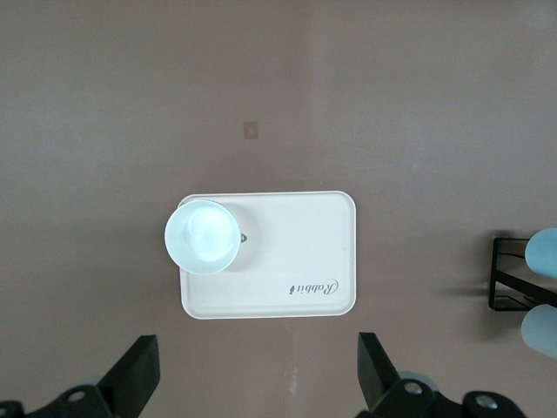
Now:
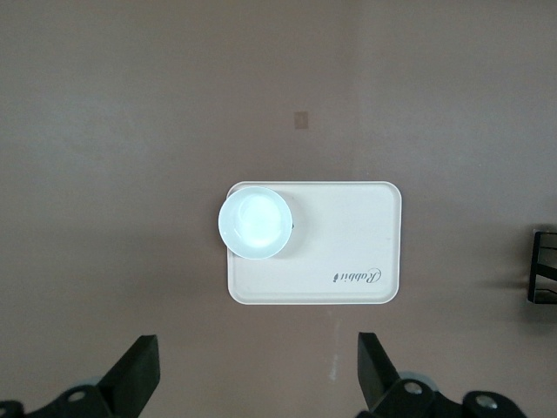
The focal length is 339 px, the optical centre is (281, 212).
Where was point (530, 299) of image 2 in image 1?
[491, 306]
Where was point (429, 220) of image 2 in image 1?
[386, 229]
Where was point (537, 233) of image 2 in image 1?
[496, 240]
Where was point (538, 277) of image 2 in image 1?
[497, 284]
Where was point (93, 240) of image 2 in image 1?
[42, 258]
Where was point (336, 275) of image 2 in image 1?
[292, 287]
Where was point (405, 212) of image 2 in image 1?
[360, 221]
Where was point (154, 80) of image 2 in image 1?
[99, 93]
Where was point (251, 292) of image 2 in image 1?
[205, 306]
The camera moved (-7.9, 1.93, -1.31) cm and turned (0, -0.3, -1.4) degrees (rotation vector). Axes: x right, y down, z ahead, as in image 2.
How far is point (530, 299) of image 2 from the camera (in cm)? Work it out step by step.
In image 1: (491, 306)
Lens distortion: small
Without the rotation = (491, 306) rotated by (0, 0.3, 1.4) degrees = (491, 311)
Shift in x = 491 - 530 = -39 px
Pixels from centre = 491 - 281 = 210 px
Depth = (focal length * move right - pixels from centre * move ahead) / shift = (339 * (-7.9) - 210 * (-1.31)) / (-39) = (-2678.1 - (-275.1)) / (-39) = -2403 / (-39) = 61.6 cm
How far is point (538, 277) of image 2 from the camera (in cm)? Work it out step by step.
In image 1: (497, 284)
Lens distortion: small
Without the rotation = (497, 284) rotated by (0, 0.3, 1.4) degrees = (498, 290)
Shift in x = 498 - 538 = -40 px
Pixels from centre = 498 - 281 = 217 px
Depth = (focal length * move right - pixels from centre * move ahead) / shift = (339 * (-7.9) - 217 * (-1.31)) / (-40) = (-2678.1 - (-284.27)) / (-40) = -2393.83 / (-40) = 59.8 cm
